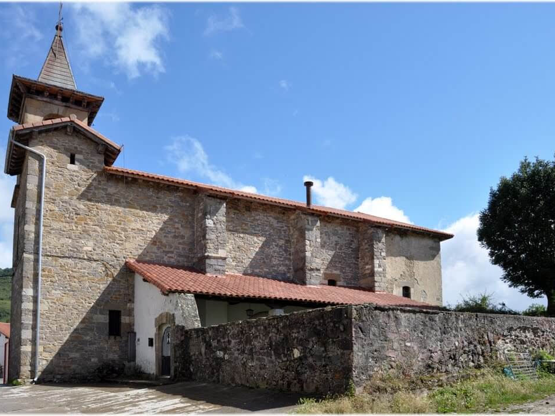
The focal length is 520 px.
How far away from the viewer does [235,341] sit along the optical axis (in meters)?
11.6

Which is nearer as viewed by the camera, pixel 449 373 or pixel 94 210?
pixel 449 373

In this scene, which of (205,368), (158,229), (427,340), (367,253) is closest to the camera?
(427,340)

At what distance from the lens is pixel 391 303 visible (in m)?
21.7

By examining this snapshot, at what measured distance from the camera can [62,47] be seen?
24.2 meters

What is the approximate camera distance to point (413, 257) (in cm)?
2589

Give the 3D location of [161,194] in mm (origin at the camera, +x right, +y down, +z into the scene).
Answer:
(-4379, -506, 19682)

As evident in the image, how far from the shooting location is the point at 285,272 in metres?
22.1

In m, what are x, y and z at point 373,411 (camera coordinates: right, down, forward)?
(1.52, 3.23, 8.26)

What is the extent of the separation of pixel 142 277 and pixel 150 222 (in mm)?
2552

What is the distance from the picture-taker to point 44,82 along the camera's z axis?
2179 cm

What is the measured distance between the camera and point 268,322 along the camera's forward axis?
1070 cm

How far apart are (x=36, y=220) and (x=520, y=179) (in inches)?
875

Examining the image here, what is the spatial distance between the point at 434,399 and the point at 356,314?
215cm

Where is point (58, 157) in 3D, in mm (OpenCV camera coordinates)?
(-7527, -1732, 17986)

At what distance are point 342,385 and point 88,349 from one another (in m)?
11.0

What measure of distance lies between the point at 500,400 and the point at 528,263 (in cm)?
1717

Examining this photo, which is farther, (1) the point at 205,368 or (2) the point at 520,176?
(2) the point at 520,176

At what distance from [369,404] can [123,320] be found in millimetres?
11653

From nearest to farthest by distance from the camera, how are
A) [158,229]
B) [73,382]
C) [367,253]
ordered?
[73,382] → [158,229] → [367,253]

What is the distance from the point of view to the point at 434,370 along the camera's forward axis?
10.5 metres

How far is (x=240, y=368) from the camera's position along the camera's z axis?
37.1 feet

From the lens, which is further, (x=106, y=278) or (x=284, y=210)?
(x=284, y=210)
